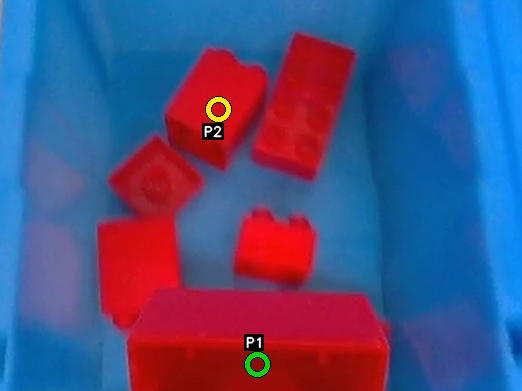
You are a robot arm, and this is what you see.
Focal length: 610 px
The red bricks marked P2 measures 0.034 m across.
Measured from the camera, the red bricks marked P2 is 0.261 m away.
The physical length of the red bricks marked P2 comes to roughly 0.048 m.
